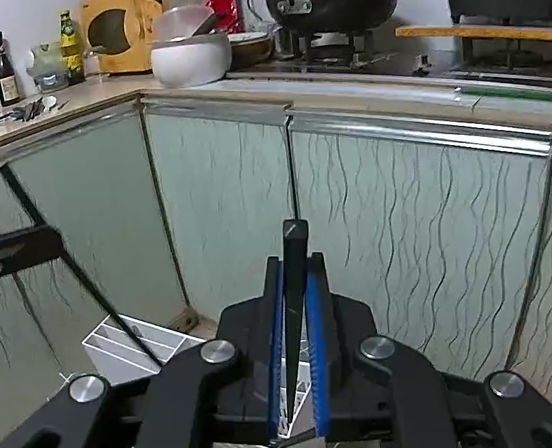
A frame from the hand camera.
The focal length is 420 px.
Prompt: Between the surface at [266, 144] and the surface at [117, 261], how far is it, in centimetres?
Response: Straight line: 53.8 cm.

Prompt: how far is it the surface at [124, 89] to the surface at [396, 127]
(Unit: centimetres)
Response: My estimate is 72.5 cm.

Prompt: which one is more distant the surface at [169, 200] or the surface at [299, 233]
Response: That's the surface at [169, 200].

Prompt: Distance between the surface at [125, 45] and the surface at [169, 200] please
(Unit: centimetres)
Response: It's about 52.6 cm.

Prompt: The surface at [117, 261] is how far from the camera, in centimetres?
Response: Close to 103.8 cm.

